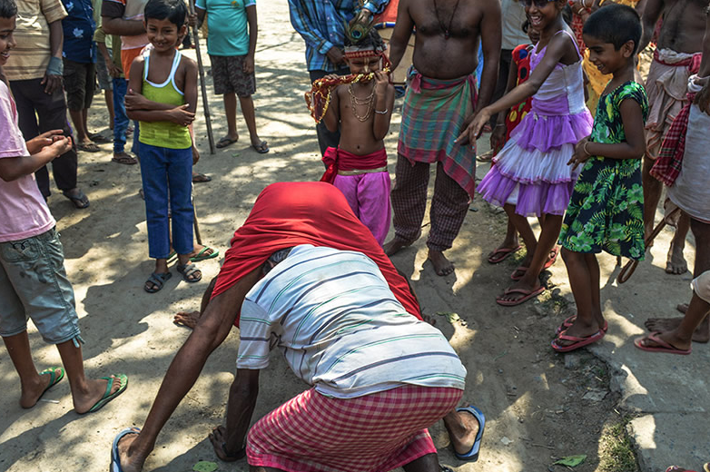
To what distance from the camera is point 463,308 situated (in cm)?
400

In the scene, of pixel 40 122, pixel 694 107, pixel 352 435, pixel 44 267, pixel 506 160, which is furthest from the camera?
pixel 40 122

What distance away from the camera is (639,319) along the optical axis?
146 inches

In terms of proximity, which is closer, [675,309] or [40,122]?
[675,309]

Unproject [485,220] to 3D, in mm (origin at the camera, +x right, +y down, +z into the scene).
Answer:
(1052, -127, 5075)

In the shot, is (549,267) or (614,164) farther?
(549,267)

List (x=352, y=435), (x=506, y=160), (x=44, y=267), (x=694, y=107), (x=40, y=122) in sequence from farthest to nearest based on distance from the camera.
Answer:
1. (x=40, y=122)
2. (x=506, y=160)
3. (x=694, y=107)
4. (x=44, y=267)
5. (x=352, y=435)

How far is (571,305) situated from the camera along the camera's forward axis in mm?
3853

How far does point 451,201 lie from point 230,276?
2200mm

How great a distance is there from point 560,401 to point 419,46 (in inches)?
95.4

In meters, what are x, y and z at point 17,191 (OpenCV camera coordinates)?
(-1.49, -0.19, 2.76)

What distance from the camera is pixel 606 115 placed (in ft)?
10.5

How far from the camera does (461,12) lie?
4.01 m

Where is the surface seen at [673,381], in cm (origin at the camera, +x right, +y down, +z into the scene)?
(161, 74, 317)

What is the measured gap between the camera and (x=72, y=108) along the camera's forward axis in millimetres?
6324

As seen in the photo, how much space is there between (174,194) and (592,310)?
8.99ft

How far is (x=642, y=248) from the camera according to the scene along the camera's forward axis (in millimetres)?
3344

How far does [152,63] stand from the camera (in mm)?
4033

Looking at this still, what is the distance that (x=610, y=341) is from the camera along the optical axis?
11.5 feet

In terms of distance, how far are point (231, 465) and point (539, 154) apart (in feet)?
8.36

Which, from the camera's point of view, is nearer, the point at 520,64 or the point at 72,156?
the point at 520,64

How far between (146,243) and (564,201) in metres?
3.04

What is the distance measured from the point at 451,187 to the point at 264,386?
1.93m
